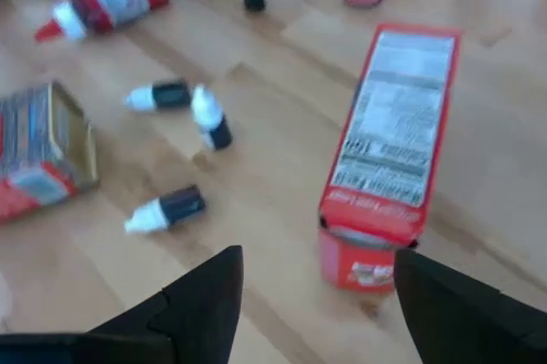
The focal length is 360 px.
Does the orange box at (375, 198) have a width larger than 2 centimetres? True or false?
True
What is the true length of the orange box at (375, 198), not its size in pixels?
14 centimetres
How far away from the viewer does the orange box at (375, 198) sit?
14 centimetres
